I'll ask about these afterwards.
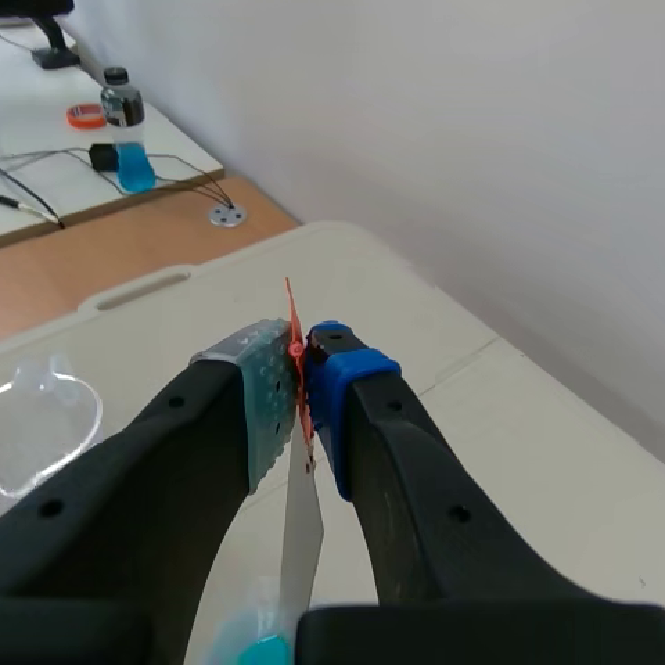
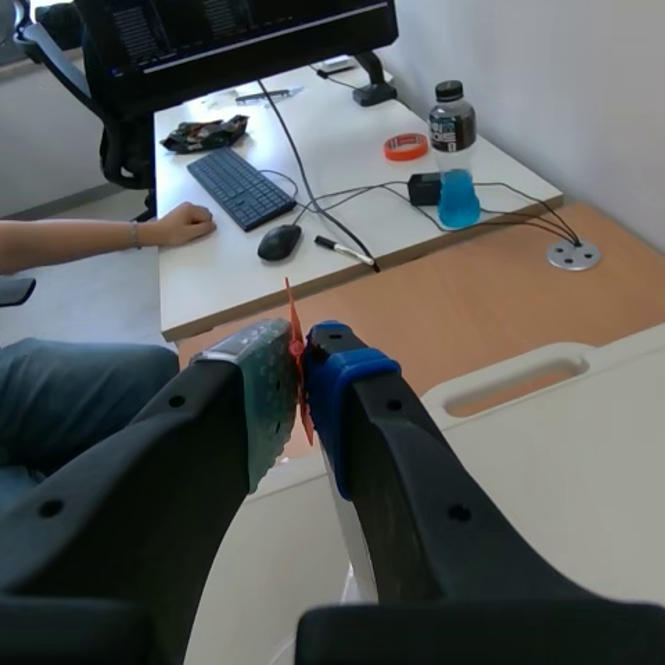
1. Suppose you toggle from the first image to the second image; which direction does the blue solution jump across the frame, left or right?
right
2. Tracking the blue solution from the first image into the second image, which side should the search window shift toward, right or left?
right
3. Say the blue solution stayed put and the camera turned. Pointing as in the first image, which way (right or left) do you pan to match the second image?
left
